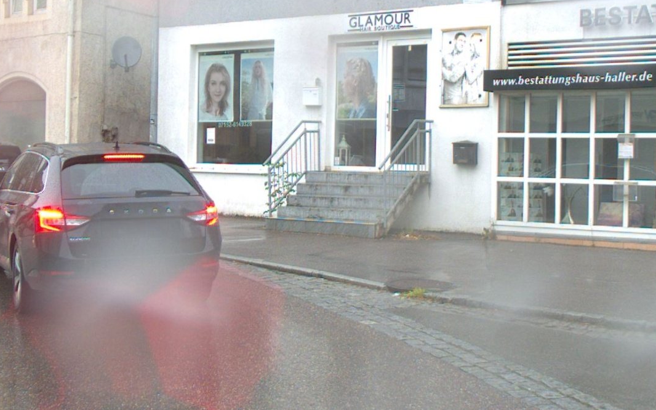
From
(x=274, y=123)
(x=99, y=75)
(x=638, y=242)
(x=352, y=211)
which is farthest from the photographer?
(x=99, y=75)

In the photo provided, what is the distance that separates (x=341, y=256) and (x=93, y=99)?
10.8 metres

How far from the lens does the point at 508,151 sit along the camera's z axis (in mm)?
16058

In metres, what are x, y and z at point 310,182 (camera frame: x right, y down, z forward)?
(-0.30, -0.38, 17.44)

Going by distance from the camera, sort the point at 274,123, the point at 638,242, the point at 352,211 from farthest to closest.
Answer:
the point at 274,123
the point at 352,211
the point at 638,242

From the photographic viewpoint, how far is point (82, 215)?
27.0ft

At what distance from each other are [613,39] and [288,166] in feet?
20.7

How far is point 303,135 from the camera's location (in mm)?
18113

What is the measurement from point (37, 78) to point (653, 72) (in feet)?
46.9

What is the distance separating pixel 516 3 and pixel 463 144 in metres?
2.34

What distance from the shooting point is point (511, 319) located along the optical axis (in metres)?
9.31

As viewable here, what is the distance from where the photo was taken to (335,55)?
18115 millimetres

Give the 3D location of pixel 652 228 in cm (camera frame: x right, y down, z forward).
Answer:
(472, 32, 1449)

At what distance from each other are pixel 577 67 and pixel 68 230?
9.56 meters

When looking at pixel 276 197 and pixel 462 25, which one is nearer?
pixel 462 25

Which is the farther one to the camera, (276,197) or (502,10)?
(276,197)

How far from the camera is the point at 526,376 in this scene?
22.5 ft

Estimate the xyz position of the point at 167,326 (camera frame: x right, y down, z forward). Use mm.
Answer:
(-1346, 974, 8393)

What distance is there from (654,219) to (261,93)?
25.6 feet

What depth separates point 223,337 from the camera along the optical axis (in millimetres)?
8611

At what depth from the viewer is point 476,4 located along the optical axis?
16283 millimetres

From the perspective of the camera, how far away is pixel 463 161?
16423 millimetres

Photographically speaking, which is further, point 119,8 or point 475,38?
point 119,8
